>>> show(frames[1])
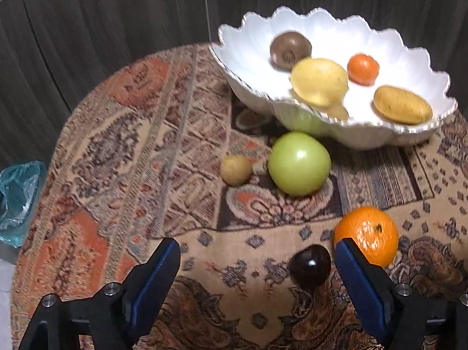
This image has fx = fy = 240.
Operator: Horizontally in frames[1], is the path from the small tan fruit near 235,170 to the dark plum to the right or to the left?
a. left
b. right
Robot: b
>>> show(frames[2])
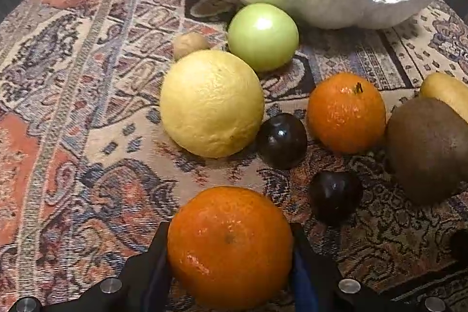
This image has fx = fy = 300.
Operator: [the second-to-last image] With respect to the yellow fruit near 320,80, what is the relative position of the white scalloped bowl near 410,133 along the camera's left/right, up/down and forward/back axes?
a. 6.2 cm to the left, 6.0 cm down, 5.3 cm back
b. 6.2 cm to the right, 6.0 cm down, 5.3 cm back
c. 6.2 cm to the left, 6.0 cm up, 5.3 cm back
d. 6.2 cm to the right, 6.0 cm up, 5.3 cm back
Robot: b
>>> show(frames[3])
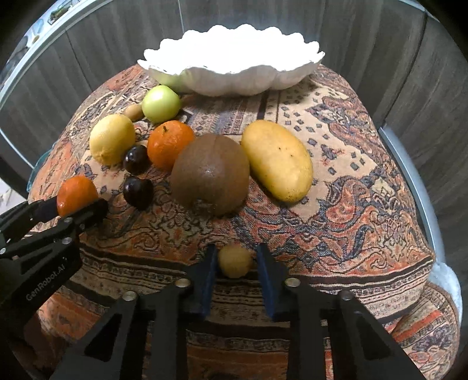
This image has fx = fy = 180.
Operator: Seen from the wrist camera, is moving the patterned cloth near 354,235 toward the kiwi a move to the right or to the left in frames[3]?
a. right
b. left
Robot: b
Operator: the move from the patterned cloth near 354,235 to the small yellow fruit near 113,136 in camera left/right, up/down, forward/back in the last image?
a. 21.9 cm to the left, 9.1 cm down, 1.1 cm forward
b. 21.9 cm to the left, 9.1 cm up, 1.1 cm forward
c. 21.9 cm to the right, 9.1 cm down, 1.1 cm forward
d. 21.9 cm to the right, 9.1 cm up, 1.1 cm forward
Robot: b
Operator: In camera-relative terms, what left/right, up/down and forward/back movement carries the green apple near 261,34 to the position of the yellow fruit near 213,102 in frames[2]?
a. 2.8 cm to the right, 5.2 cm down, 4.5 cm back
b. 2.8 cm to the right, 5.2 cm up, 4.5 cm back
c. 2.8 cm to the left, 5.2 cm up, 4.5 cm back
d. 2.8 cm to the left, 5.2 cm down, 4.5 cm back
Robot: d
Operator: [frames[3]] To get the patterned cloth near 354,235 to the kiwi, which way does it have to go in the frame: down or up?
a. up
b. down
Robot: a
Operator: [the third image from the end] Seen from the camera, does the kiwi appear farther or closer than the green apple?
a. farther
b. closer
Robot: a
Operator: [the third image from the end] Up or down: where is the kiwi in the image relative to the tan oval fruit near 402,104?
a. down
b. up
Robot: b
